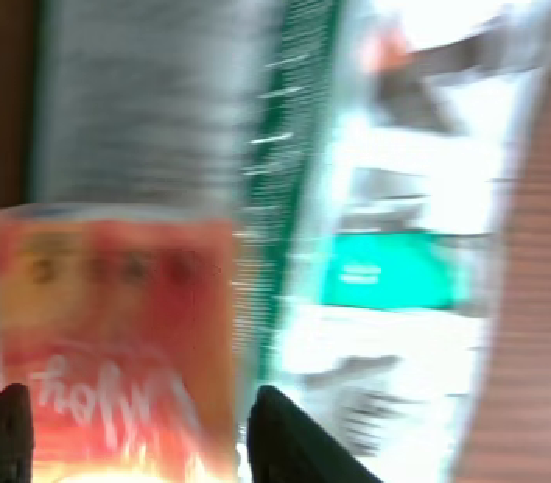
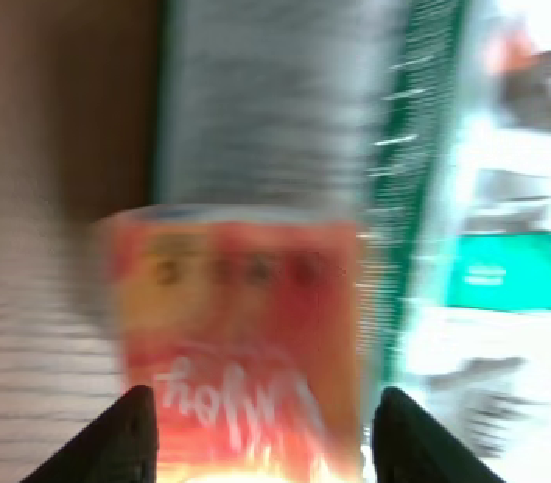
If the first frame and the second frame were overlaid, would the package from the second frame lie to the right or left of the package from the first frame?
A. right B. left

A

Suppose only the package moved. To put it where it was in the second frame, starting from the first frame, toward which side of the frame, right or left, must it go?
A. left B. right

B

